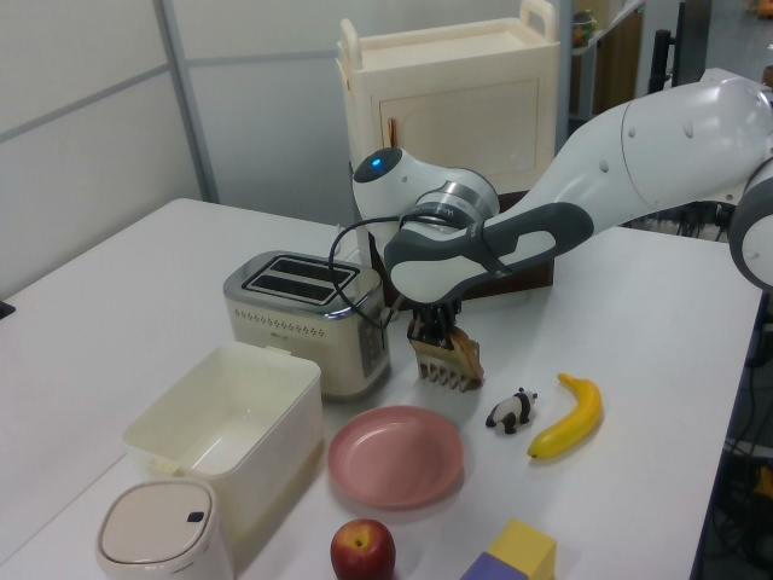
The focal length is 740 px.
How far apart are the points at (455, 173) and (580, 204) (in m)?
0.210
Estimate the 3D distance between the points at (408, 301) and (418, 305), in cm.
1.6
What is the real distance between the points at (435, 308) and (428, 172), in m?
0.244
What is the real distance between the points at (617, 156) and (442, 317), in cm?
44.3
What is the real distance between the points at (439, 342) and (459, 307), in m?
0.069
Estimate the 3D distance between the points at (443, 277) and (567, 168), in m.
0.182
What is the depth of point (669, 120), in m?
0.651
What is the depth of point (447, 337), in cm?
111.0
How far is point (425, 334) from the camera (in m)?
1.053
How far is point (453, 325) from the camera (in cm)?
112.1
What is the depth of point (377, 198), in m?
0.893
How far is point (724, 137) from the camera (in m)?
0.625
